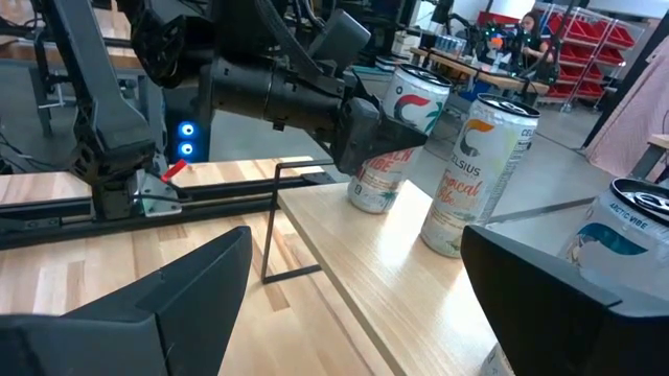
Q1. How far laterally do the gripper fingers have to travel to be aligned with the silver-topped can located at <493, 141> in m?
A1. 0.124 m right

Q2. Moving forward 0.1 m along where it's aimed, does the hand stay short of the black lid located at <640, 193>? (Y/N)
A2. N

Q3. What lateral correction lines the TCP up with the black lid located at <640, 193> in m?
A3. 0.138 m right

